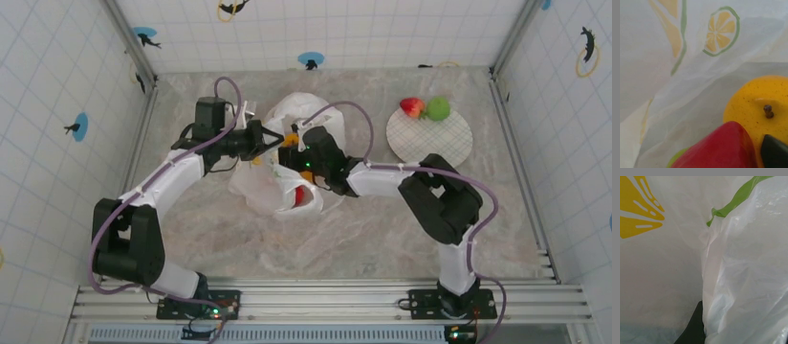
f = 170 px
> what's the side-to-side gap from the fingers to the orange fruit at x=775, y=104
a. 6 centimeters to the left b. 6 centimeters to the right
b.
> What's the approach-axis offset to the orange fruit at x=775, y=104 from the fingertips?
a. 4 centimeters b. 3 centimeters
b.
